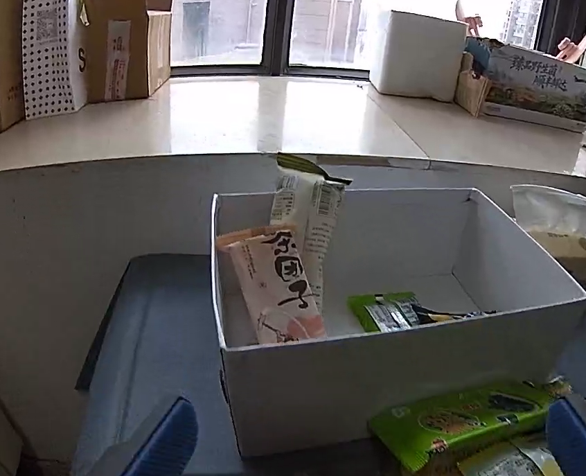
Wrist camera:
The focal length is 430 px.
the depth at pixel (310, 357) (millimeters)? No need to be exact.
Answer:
246
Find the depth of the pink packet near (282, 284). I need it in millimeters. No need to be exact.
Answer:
345
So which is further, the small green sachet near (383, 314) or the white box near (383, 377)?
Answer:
small green sachet
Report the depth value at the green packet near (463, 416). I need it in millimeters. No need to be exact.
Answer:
266
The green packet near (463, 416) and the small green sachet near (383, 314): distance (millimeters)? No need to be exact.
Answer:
164
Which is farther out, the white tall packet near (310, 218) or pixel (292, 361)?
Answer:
white tall packet near (310, 218)
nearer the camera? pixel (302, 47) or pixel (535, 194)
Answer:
pixel (535, 194)
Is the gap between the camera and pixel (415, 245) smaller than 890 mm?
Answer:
Yes.
